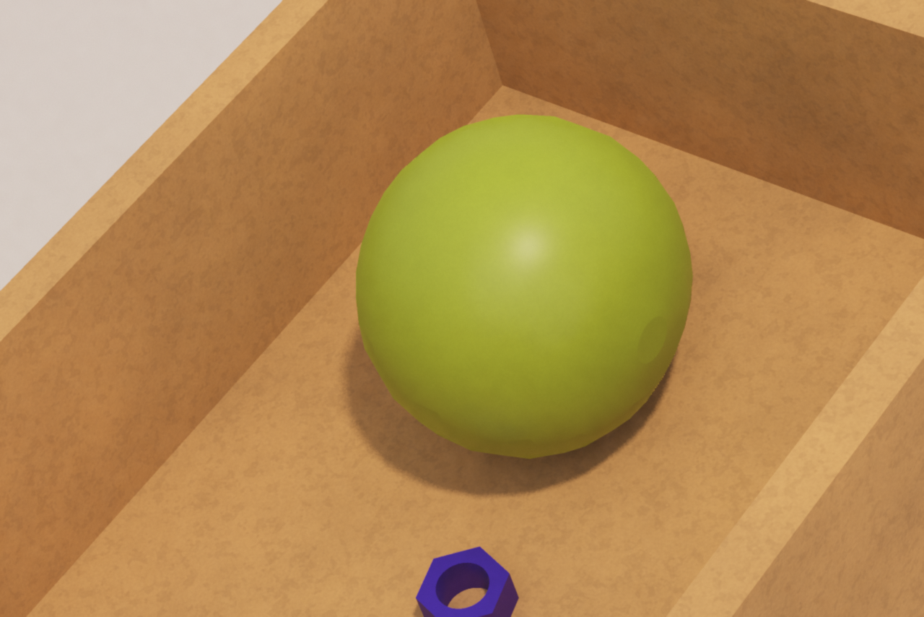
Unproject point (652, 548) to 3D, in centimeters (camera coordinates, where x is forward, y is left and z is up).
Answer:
(59.5, -4.4, -5.5)

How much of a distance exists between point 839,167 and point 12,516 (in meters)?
0.218

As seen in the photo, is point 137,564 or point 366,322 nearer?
point 366,322

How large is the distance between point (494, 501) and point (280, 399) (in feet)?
0.227

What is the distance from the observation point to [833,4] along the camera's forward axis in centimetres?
59.4

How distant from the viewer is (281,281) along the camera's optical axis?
660mm

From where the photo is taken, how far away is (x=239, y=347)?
0.656 metres

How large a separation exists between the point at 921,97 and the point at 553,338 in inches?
4.19

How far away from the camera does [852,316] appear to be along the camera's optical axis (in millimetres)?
626

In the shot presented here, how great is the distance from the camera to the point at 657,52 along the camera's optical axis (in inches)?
25.60

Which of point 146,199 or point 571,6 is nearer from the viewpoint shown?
point 146,199

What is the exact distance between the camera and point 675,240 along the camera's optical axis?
58.8 centimetres

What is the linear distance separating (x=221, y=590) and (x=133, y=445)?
0.045 metres

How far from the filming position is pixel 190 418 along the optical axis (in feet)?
2.133

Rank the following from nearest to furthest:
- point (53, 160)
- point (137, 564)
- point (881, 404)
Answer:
point (881, 404), point (137, 564), point (53, 160)

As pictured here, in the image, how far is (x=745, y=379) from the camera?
24.45 inches

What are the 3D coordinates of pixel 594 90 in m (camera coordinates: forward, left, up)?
(0.682, -0.035, 0.057)

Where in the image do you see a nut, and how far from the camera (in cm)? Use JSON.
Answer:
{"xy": [463, 577], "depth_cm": 59.7}
